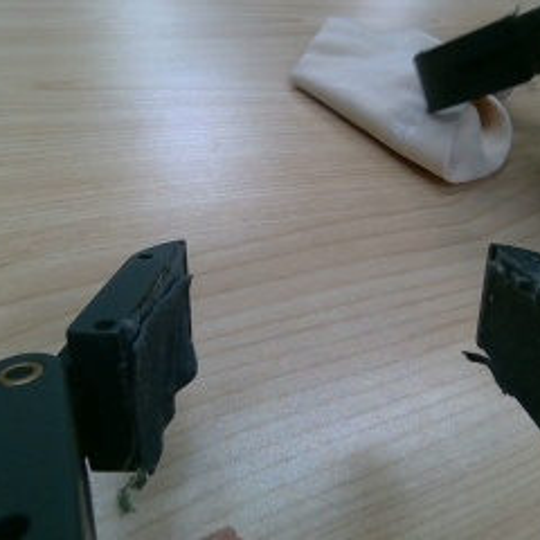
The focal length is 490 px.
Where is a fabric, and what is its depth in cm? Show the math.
Pixel: (356, 73)
Opposite edges: (320, 32), (506, 155)
Size in pixels = sqrt((506 - 320)^2 + (155 - 32)^2) = 223 px
Real size ≈ 10.3 cm
Depth = focal length * real size / size in pixels = 490 * 10.3 / 223 = 22.6 cm
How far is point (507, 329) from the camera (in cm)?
8.9
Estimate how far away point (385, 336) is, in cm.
14.3
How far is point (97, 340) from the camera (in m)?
0.066
